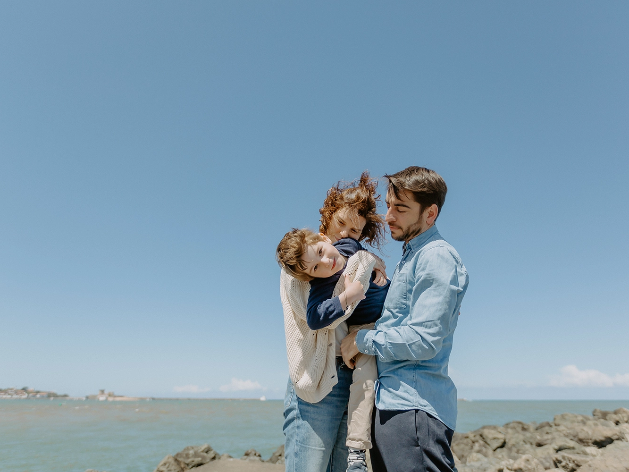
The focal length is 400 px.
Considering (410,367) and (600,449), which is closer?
(410,367)

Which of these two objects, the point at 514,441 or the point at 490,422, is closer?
the point at 514,441

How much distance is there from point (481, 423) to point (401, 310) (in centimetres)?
2595

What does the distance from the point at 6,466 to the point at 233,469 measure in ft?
24.7

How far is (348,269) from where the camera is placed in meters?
1.94

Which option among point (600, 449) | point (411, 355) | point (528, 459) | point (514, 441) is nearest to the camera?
point (411, 355)

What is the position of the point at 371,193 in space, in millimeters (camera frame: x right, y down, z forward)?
(322, -240, 2250)

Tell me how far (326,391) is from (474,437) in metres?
10.9

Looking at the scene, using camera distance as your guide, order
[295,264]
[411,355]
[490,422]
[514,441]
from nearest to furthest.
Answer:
[411,355], [295,264], [514,441], [490,422]

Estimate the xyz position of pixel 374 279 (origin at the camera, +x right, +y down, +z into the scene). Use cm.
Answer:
(32, 23, 211)

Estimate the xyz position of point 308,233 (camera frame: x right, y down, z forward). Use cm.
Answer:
(-3, -1, 201)

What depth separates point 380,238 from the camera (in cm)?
236

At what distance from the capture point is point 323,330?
75.4 inches

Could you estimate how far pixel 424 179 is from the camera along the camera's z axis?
187cm

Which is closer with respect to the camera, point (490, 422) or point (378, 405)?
point (378, 405)

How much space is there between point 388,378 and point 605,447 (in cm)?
866

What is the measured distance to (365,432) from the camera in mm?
1722

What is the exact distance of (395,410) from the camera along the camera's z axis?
1656 mm

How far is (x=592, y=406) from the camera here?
60679 millimetres

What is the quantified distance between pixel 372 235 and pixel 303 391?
968 millimetres

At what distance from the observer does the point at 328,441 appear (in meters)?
1.80

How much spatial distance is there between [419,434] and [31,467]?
508 inches

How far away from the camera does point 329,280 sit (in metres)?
1.93
